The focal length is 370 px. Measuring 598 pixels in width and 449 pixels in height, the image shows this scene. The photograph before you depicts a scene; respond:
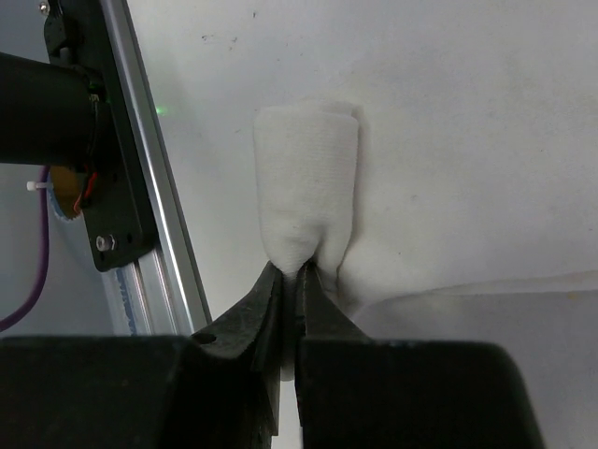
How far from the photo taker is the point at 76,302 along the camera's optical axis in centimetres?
29.8

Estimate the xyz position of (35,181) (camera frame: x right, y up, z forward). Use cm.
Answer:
(-24.3, 3.7, 32.6)

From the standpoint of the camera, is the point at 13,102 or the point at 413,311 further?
the point at 13,102

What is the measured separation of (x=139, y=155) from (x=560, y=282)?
0.22 metres

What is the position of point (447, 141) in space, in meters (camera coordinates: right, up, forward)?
(0.046, 0.026, 0.119)

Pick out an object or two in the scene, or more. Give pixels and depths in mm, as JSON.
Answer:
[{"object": "metal rail", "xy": [163, 224], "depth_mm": 213}, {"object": "white sock", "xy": [306, 178], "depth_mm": 126}]

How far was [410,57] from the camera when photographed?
124 mm

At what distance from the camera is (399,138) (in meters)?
0.13

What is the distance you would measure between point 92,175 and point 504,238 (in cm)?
24.3

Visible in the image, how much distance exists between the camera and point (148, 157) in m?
0.22

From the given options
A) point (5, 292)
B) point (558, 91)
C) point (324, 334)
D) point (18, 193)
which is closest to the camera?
point (324, 334)

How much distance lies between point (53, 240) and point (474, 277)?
1.123 feet

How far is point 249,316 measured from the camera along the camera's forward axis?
0.09 m

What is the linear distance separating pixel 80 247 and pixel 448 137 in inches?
11.13

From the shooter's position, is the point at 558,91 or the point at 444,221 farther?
the point at 444,221

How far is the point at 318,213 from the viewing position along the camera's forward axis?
12.8 cm

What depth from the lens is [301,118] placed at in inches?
4.86

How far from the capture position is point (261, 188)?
132 millimetres
